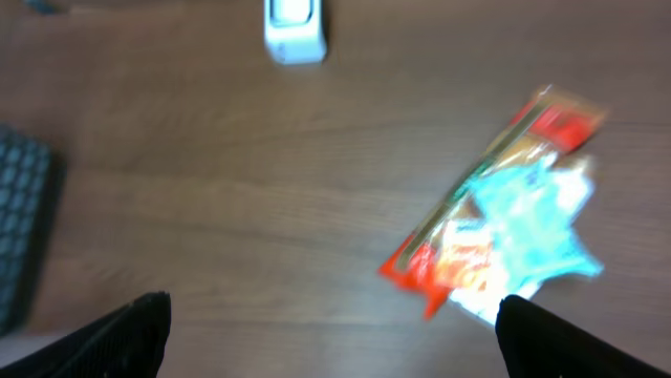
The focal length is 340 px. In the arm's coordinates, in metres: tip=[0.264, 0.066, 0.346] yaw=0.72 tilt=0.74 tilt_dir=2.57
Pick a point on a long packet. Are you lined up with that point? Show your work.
Long packet: at (426, 275)
Spot straight below the gripper: (403, 290)
Error right in the picture ≈ 0.029 m
Error up in the picture ≈ 0.017 m
Picture right, in the arm's axes = (cos(yaw), sin(yaw)) = (cos(0.72), sin(0.72)) = (0.752, 0.659)
Picture up, in the arm's axes = (-sin(yaw), cos(yaw)) = (-0.659, 0.752)
Move = error right · picture right + error up · picture up = 0.029 · (0.752, 0.659) + 0.017 · (-0.659, 0.752) = (0.011, 0.032) m
Goal = tip + move = (0.264, 0.066) + (0.011, 0.032) = (0.275, 0.098) m
Distance to move = √(0.011² + 0.032²) = 0.034 m
Lined up (within 0.02 m)? 0.034 ≥ 0.02, so no
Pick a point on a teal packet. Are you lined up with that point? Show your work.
Teal packet: at (529, 227)
Spot straight below the gripper: (403, 290)
Error right in the picture ≈ 0.137 m
Error up in the picture ≈ 0.065 m
Picture right, in the arm's axes = (cos(yaw), sin(yaw)) = (cos(0.72), sin(0.72)) = (0.752, 0.659)
Picture up, in the arm's axes = (-sin(yaw), cos(yaw)) = (-0.659, 0.752)
Move = error right · picture right + error up · picture up = 0.137 · (0.752, 0.659) + 0.065 · (-0.659, 0.752) = (0.060, 0.139) m
Goal = tip + move = (0.264, 0.066) + (0.060, 0.139) = (0.324, 0.205) m
Distance to move = √(0.060² + 0.139²) = 0.151 m
Lined up (within 0.02 m)? 0.151 ≥ 0.02, so no
